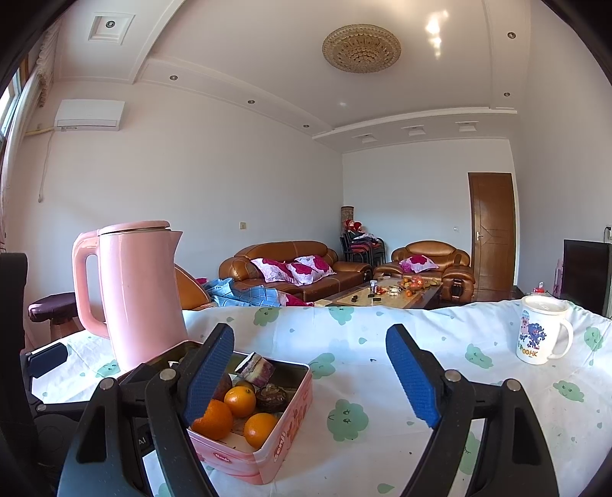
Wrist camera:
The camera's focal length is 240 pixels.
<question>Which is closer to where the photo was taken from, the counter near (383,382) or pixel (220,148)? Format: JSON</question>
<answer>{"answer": "counter near (383,382)"}</answer>
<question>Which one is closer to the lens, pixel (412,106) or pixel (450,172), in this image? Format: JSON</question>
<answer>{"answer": "pixel (412,106)"}</answer>
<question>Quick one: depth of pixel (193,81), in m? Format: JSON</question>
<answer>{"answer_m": 1.89}</answer>
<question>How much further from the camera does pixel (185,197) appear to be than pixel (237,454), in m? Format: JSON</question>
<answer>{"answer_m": 2.16}</answer>
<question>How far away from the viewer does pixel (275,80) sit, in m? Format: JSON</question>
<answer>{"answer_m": 2.22}</answer>
